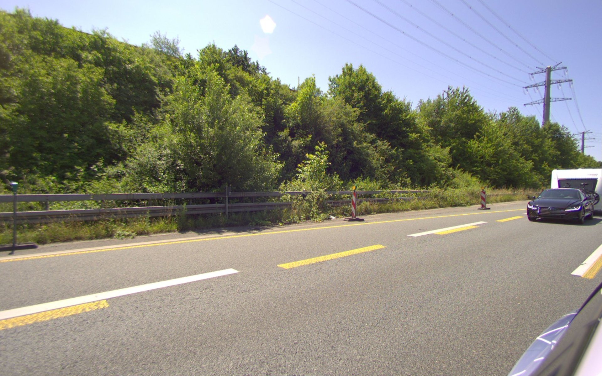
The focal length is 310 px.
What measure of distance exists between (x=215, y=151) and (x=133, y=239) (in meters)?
4.14

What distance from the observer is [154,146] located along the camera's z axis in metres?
12.2

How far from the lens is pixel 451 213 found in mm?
16466

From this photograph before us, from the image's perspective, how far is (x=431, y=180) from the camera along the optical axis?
27942 mm

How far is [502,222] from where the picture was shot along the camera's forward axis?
1253 cm

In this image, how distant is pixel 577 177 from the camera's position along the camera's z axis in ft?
55.9

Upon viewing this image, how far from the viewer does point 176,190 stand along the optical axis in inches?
444

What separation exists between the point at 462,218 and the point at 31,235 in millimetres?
15302

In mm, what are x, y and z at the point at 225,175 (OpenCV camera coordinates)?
(-3149, -360, 13754)

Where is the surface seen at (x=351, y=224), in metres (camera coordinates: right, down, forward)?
(2.06, 1.46, 11.85)

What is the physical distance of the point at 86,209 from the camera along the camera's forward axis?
9035 millimetres

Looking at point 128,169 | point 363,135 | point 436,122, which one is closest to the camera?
point 128,169

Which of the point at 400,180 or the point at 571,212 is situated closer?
the point at 571,212

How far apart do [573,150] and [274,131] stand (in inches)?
3218

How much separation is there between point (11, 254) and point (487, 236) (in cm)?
1211

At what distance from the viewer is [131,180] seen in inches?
445

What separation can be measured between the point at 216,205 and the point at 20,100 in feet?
25.4

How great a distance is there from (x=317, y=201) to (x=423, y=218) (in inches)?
189

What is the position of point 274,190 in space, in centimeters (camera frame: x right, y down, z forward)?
(-104, 26, 1435)

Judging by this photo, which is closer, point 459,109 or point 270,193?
point 270,193

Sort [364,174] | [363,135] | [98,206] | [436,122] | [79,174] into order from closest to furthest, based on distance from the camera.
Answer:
[98,206], [79,174], [364,174], [363,135], [436,122]

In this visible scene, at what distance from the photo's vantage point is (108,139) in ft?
39.4
